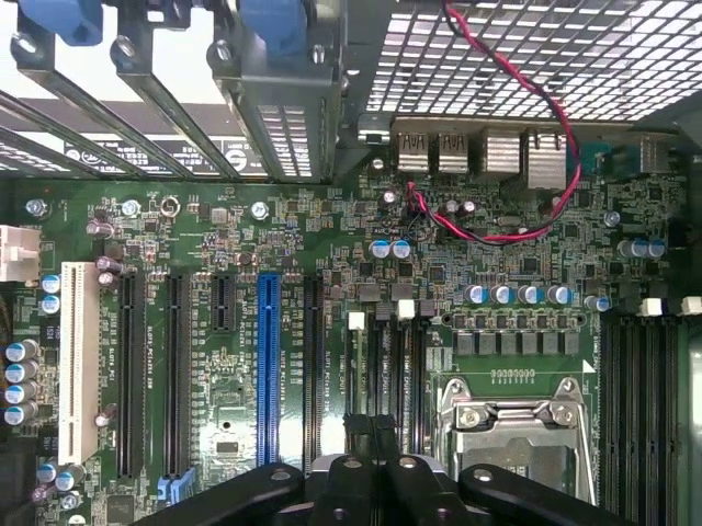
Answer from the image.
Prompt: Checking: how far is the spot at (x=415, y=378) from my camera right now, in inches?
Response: It's 8 in away.

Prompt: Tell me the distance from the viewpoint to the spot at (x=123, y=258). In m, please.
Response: Maybe 0.20 m.

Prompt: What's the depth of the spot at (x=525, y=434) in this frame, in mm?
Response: About 202 mm from the camera.

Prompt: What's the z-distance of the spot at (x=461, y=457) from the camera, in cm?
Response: About 20 cm.

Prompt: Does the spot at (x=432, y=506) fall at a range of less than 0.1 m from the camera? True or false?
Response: true

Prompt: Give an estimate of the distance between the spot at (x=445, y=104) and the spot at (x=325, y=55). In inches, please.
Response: 3 in or so.

